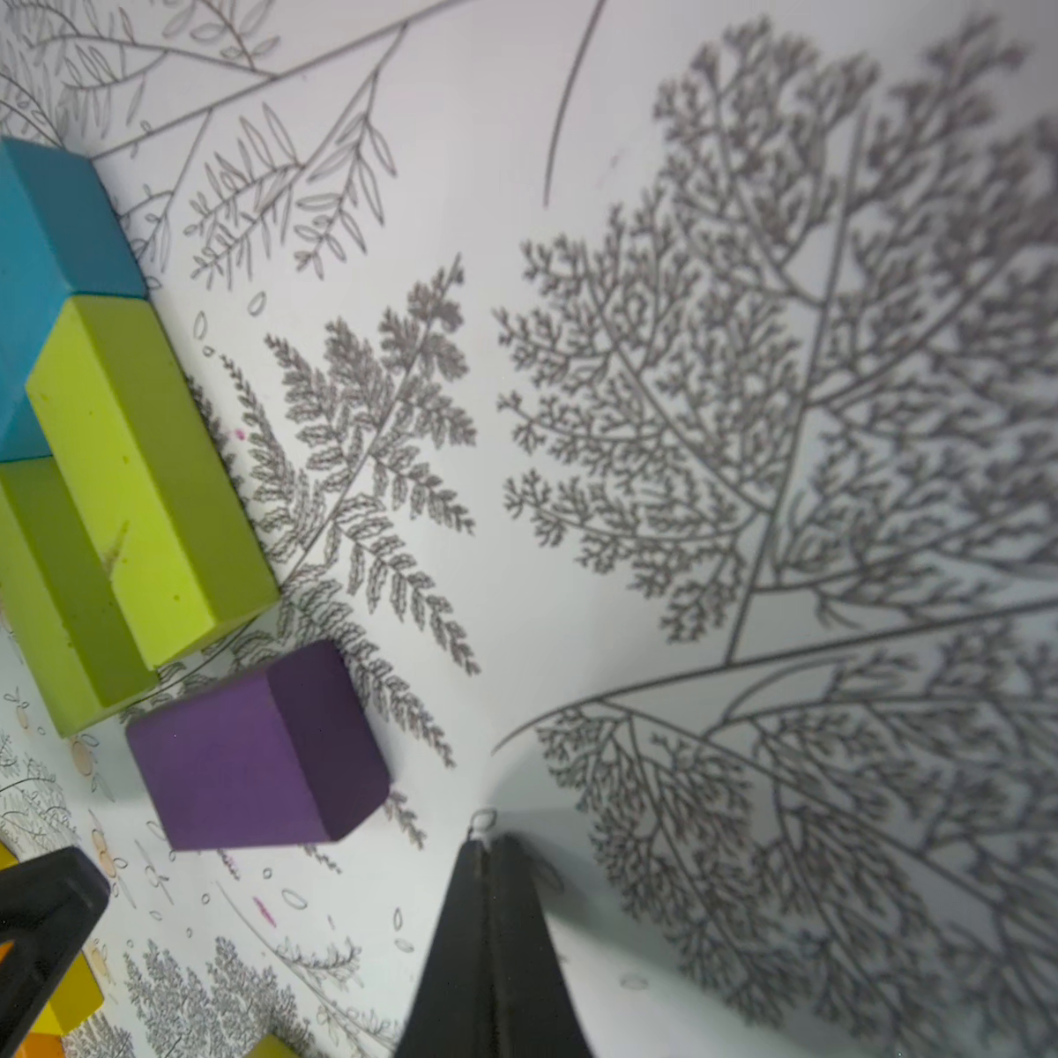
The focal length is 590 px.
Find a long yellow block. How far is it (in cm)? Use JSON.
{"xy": [140, 465], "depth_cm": 10.1}
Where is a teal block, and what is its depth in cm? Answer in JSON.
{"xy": [46, 251], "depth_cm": 10.3}
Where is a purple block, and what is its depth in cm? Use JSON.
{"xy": [257, 758], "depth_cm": 10.1}
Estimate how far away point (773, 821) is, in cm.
7.0
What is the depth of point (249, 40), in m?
0.09
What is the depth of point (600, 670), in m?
0.08
